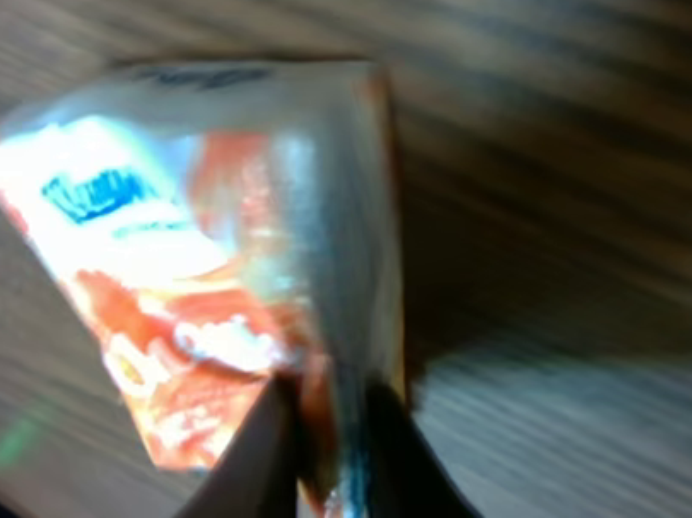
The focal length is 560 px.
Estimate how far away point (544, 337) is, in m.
0.083
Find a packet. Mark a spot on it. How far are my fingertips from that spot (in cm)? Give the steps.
Where the fingertips would meet: pixel (344, 411), depth ≈ 9.5 cm
Packet: pixel (147, 170), depth ≈ 7.9 cm
Forward = object depth − fingertip depth = 7.9 − 9.5 = -1.6 cm
Right of the fingertips ≈ -2.8 cm
Down from the fingertips ≈ -4.0 cm
Straight-line distance = √(forward² + right² + down²) = √((-1.6)² + (-2.8)² + (-4.0)²) = 5.1 cm
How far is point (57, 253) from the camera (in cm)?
9.7
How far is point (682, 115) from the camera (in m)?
0.059
